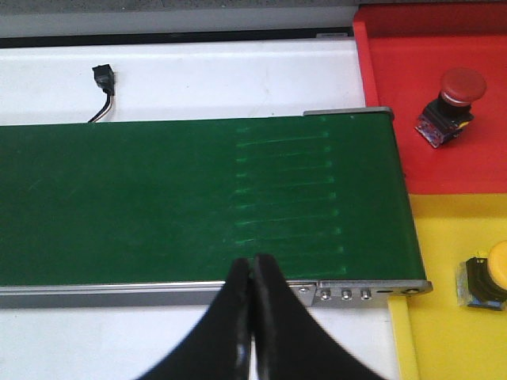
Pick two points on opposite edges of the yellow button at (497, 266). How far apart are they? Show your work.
Physical size ≈ 2.8 cm
Edges: (497, 244), (497, 284)
Size in the image = 284 − 244 = 40 px
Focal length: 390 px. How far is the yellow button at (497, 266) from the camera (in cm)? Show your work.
Depth = focal length × physical size / size in the image = 390 × 2.8 / 40 = 27.3 cm
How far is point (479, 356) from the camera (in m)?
0.308
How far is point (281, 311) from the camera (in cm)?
8.2
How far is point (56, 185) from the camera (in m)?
0.329
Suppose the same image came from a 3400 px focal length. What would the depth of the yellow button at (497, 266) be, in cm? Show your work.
Depth = focal length × physical size / size in the image = 3400 × 2.8 / 40 = 238.0 cm
